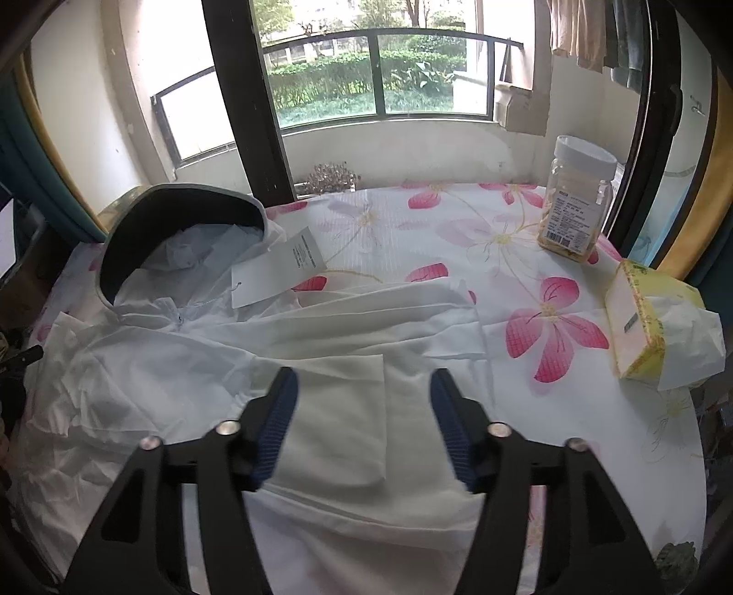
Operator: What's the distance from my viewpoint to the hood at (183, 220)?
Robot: Measured from the camera, the hood at (183, 220) is 30.7 centimetres away.
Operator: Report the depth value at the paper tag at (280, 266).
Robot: The z-distance from the camera to the paper tag at (280, 266) is 25.6 centimetres.
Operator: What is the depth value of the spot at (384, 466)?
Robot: The image puts the spot at (384, 466) at a depth of 14.7 centimetres.
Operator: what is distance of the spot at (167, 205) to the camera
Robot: Seen from the camera, the spot at (167, 205) lies at a depth of 28.9 centimetres.
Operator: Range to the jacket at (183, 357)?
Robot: Judging by eye, the jacket at (183, 357) is 21.4 centimetres from the camera.
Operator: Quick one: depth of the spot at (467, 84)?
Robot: The spot at (467, 84) lies at roughly 133.0 centimetres from the camera.
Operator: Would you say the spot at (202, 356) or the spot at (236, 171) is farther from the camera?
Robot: Of the spot at (202, 356) and the spot at (236, 171), the more remote from the camera is the spot at (236, 171).
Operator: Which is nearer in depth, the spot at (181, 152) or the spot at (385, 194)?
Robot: Comparing the spot at (181, 152) with the spot at (385, 194), the nearer to the camera is the spot at (385, 194).
